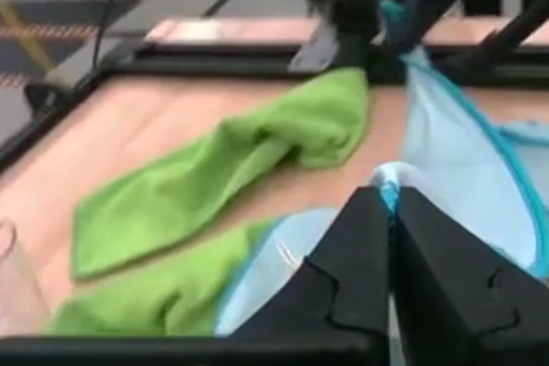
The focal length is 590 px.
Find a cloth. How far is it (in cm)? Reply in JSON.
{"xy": [167, 200], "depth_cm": 54.8}
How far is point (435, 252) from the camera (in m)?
0.08
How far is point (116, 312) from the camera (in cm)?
43.5
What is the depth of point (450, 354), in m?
0.07
